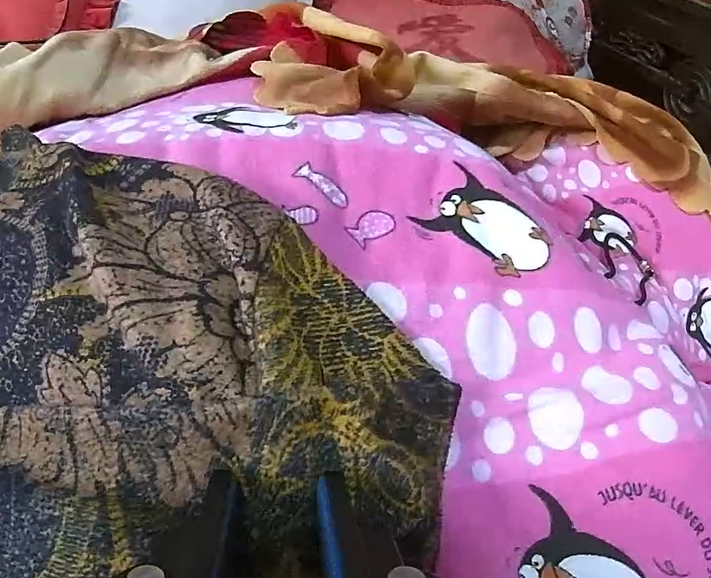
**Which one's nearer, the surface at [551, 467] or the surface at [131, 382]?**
surface at [131, 382]

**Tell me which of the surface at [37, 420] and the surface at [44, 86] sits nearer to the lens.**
surface at [37, 420]

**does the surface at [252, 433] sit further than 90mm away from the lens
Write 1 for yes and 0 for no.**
1

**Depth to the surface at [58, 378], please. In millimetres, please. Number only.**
102

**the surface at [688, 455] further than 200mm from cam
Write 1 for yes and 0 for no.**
0

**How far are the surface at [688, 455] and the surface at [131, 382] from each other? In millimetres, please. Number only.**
164

